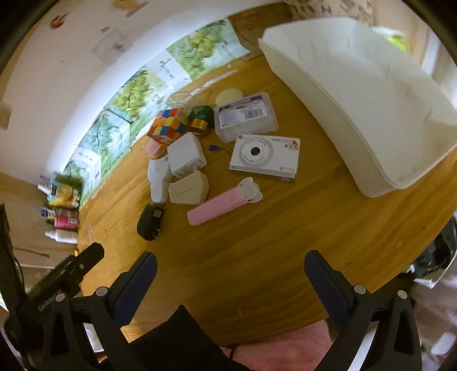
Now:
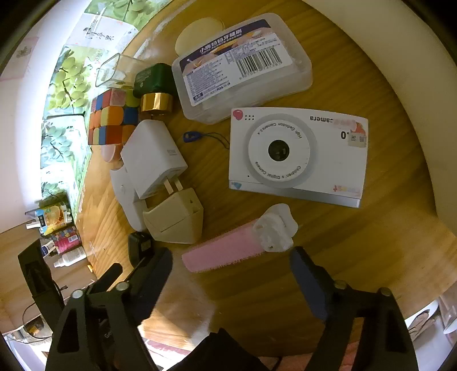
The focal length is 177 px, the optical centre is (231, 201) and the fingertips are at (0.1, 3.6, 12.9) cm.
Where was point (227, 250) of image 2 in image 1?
[220, 203]
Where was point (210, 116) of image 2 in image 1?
[227, 137]
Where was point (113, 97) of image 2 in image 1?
[177, 113]
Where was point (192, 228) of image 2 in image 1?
[201, 194]
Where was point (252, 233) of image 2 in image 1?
[236, 190]
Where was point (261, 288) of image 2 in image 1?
[236, 247]
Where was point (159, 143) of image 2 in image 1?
[196, 144]
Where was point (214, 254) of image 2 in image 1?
[211, 207]
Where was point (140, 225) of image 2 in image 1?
[161, 197]
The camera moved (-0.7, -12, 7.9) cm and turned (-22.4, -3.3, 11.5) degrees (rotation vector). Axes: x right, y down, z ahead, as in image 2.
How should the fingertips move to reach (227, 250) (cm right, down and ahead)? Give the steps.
Match in image 1: (220, 203)
Lens distortion: small
Corrected for the turn = (220, 203) rotated by (22.4, 3.3, -11.5) degrees = (223, 132)
Disparity in y = 132 - 250 = -118 px
Pixels from centre = 132 - 201 = -69 px
Depth = (focal length * move down - pixels from centre * move ahead) / disparity = (177 * (-12) - (-69) * 7.9) / (-118) = (-2124 - (-545.1)) / (-118) = -1578.9 / (-118) = 13.4 cm
Right of the camera = (x - centre x) * depth / focal length = (227 - 231) * 13.4 / 177 = -0.3 cm
Down from the camera = (y - centre y) * depth / focal length = (250 - 201) * 13.4 / 177 = 3.7 cm
Offset = (right, down, depth) - fingertips = (-0.3, 3.7, 13.4) - (0.1, 3.6, 12.9) = (-0.4, 0.1, 0.5) cm
Is that point where the fingertips would close? yes
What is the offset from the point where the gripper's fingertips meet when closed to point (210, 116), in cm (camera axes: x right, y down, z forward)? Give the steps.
Match in image 1: (227, 137)
Lens distortion: small
Corrected for the turn = (227, 137) rotated by (22.4, 3.3, -11.5) degrees = (213, 43)
Disparity in y = 43 - 116 = -73 px
Pixels from centre = 43 - 201 = -158 px
Depth = (focal length * move down - pixels from centre * move ahead) / disparity = (177 * (-12) - (-158) * 7.9) / (-73) = (-2124 - (-1248.2)) / (-73) = -875.8 / (-73) = 12.0 cm
Right of the camera ~ -1.5 cm
Down from the camera ~ -6.4 cm
Offset = (right, down, depth) - fingertips = (-1.5, -6.4, 12.0) - (0.1, 3.6, 12.9) = (-1.6, -10.0, -0.9) cm
Is that point where the fingertips would close? no
